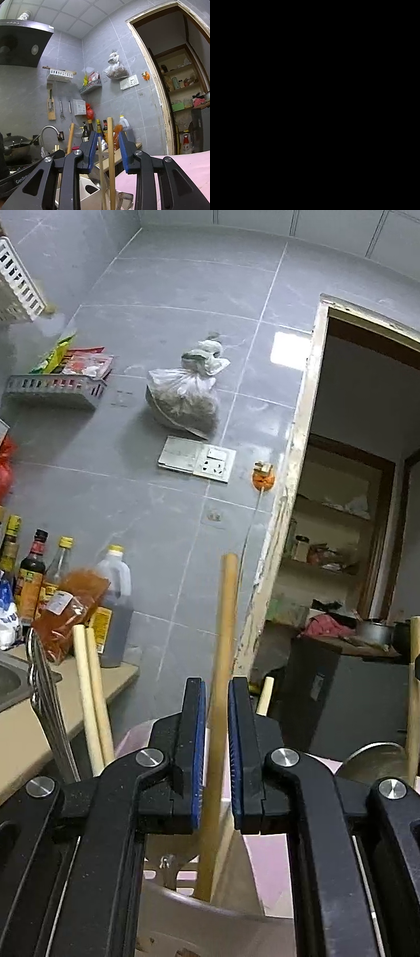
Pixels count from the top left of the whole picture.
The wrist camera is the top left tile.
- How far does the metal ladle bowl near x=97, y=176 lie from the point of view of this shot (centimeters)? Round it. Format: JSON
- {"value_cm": 10}
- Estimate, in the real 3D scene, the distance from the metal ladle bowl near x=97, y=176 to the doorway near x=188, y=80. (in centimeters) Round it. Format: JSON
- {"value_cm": 212}
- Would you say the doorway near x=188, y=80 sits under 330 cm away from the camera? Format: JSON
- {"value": true}
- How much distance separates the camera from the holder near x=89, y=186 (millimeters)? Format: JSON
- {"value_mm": 136}
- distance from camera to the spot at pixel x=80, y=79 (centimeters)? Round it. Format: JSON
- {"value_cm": 115}
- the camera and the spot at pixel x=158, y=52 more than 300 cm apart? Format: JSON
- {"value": false}
